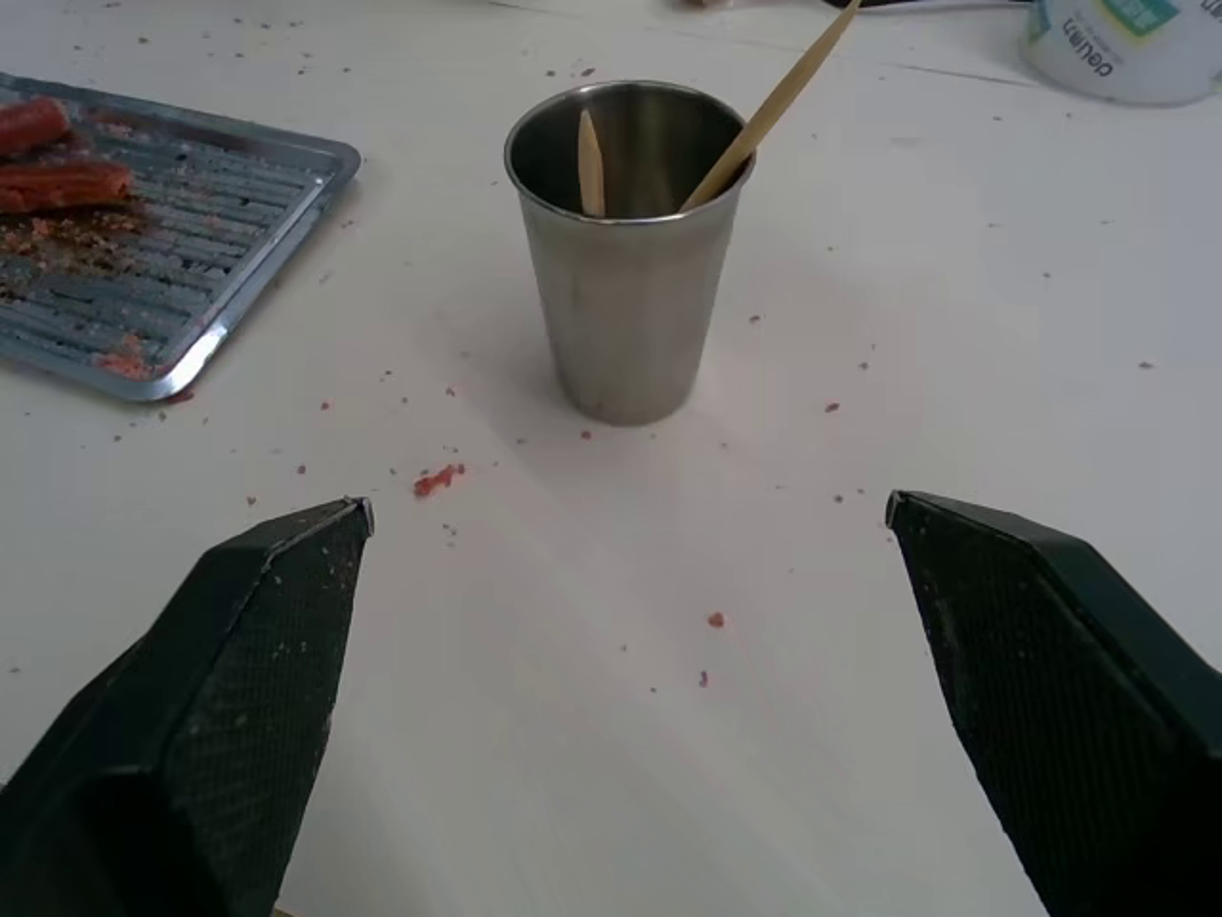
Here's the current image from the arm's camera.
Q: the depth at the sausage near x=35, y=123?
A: Roughly 34.4cm
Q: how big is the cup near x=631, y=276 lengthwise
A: Roughly 10.1cm
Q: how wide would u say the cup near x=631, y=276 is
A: Roughly 5.9cm
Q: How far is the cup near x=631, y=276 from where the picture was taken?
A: Roughly 20.9cm
